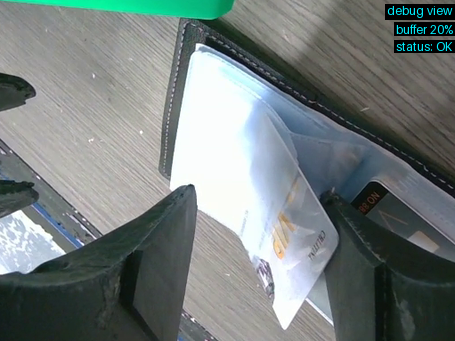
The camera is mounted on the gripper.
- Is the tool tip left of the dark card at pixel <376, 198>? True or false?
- True.
